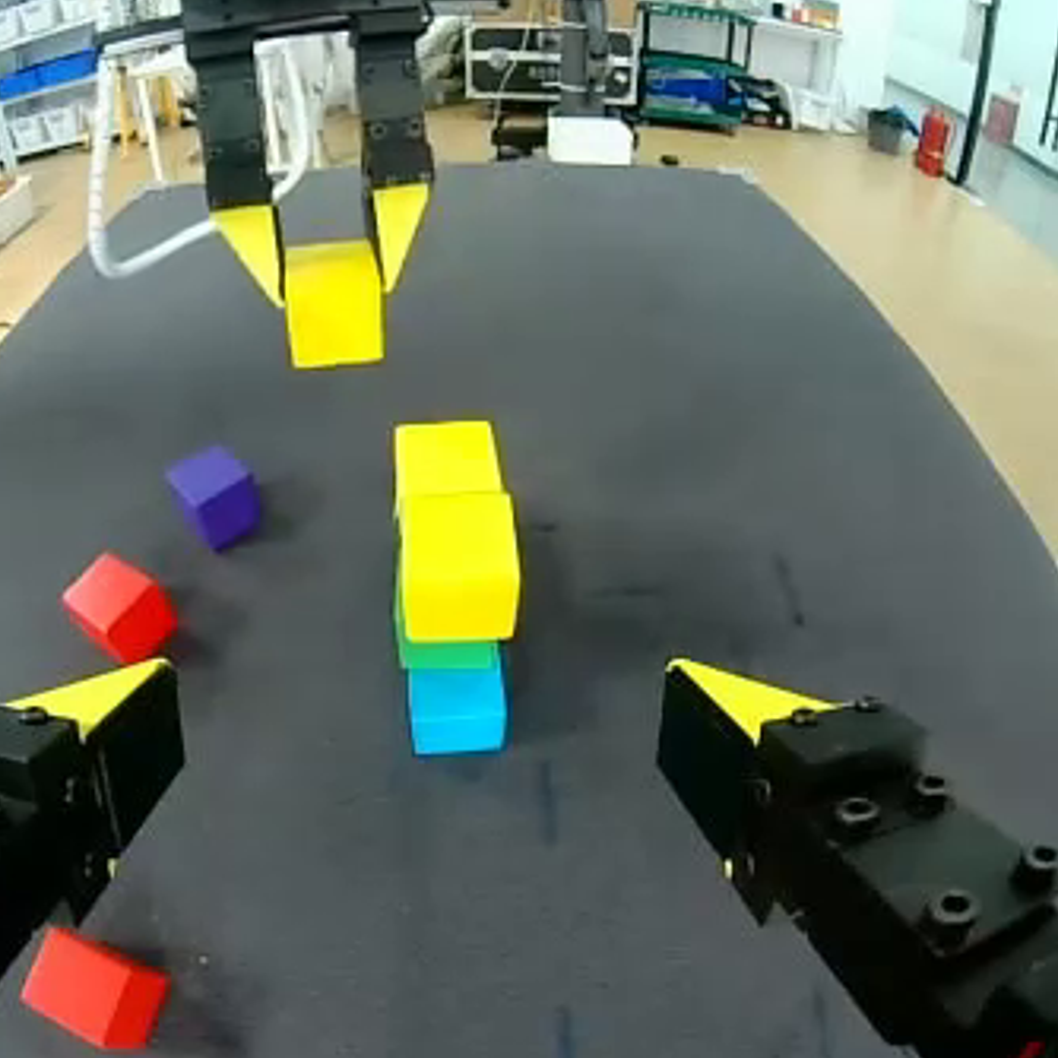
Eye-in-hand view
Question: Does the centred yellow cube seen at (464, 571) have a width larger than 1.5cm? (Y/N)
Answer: Y

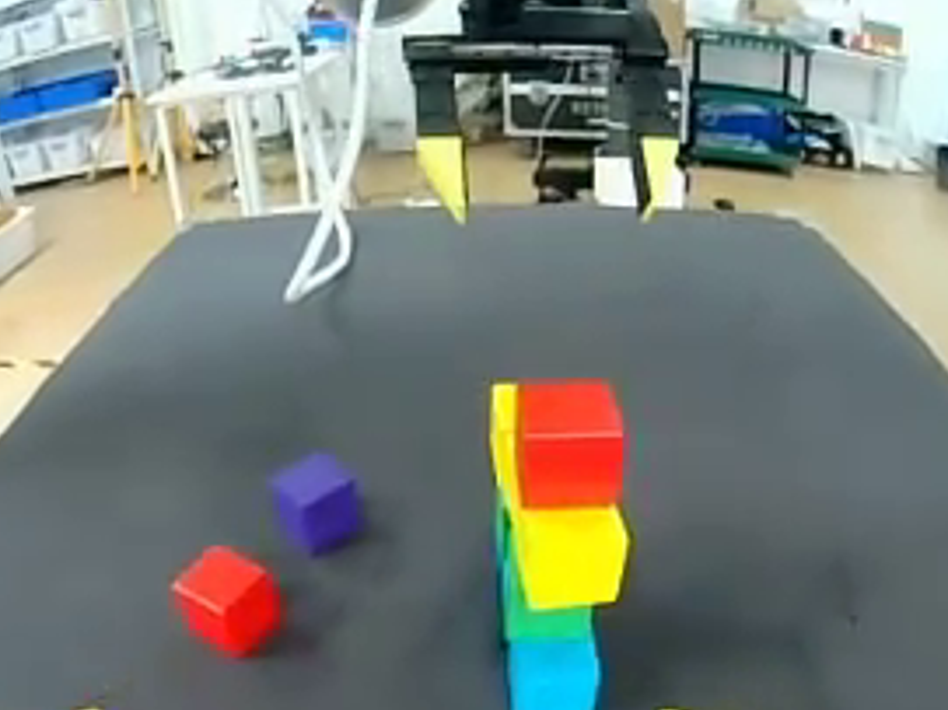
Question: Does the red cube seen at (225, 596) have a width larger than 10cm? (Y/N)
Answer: N

